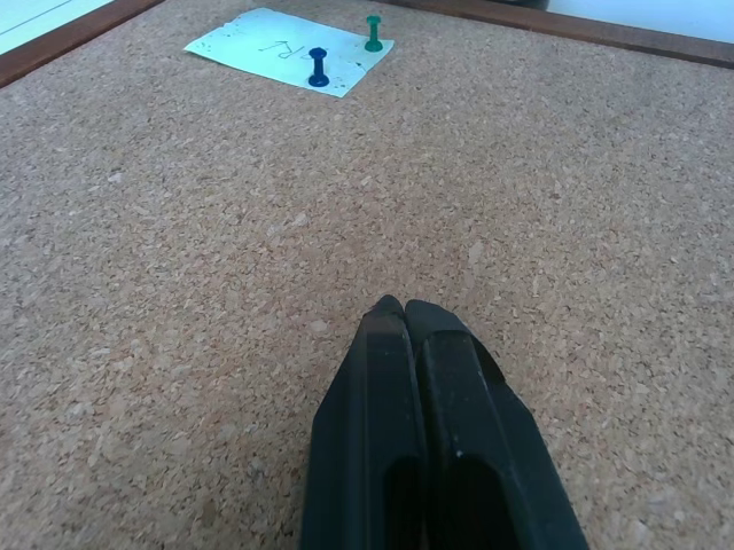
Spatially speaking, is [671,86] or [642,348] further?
[671,86]

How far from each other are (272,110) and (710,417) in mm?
158

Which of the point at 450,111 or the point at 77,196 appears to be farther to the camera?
the point at 450,111

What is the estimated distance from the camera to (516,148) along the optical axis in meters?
0.153

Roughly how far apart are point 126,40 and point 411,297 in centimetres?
18.3

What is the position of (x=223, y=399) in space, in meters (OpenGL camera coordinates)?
(-0.031, -0.026, -0.098)

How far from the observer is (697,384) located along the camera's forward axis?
3.97 inches

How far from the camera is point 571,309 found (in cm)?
11.2

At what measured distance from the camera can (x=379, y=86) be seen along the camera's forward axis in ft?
0.582

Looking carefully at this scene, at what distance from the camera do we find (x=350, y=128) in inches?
6.26

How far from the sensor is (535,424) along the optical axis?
0.067 metres

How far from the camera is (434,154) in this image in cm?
15.0

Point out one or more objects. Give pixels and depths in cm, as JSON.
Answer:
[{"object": "blue pushpin", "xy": [318, 68], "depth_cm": 17.5}, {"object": "green pushpin", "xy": [373, 32], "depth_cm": 19.7}]

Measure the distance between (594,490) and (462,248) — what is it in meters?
0.065

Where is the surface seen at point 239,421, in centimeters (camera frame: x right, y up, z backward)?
(-2.6, -3.0, -9.5)

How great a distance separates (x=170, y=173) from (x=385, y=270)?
0.256ft

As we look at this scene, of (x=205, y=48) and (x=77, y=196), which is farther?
(x=205, y=48)

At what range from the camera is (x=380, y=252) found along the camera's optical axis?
124mm
